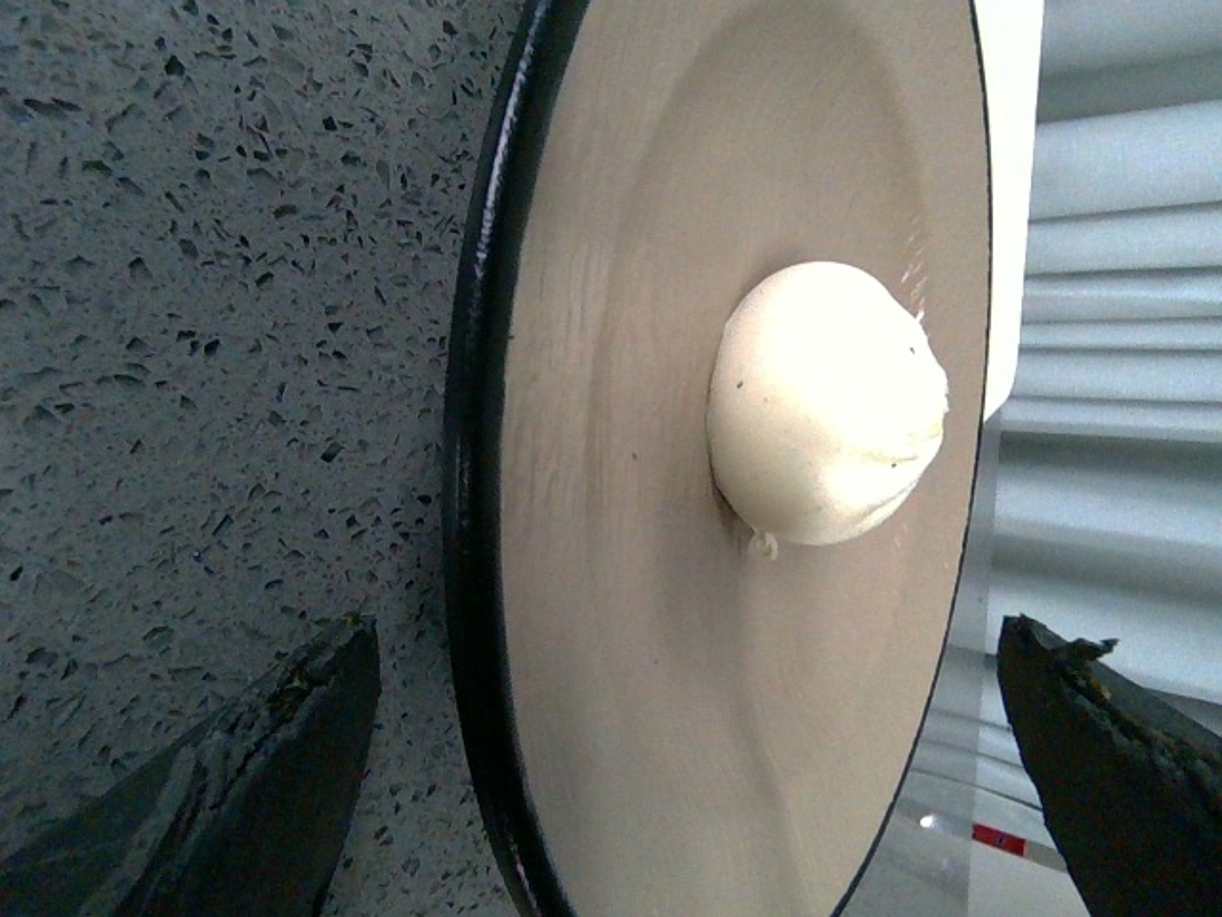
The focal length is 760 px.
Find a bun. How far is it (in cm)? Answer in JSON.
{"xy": [823, 405], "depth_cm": 13.3}
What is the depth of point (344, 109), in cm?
10.6
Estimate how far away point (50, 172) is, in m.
0.079
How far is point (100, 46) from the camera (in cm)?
8.2
